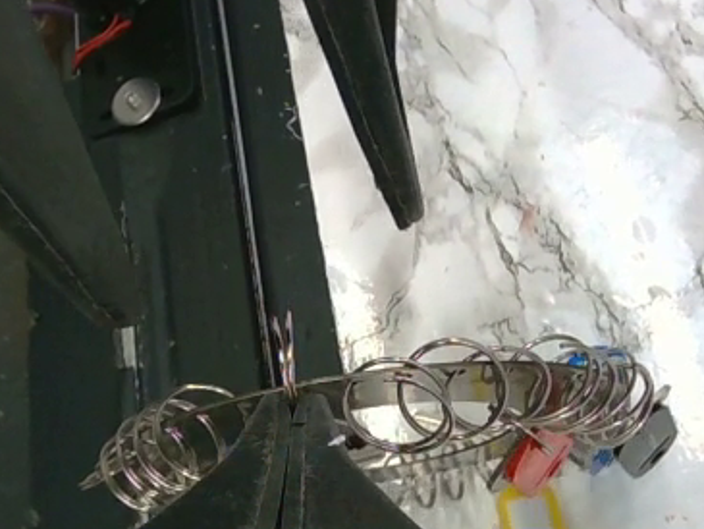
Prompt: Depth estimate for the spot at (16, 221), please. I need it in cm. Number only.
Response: 11.7

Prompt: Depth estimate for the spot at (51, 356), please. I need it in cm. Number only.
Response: 37.4

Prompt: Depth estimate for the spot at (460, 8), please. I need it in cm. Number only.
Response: 37.3

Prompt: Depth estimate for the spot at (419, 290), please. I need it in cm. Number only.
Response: 32.8

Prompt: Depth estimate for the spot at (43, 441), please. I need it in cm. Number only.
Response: 35.8

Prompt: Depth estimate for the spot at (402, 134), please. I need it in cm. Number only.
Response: 11.9

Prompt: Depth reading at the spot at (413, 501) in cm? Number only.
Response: 29.6

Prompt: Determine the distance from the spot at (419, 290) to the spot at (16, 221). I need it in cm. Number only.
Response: 22.6

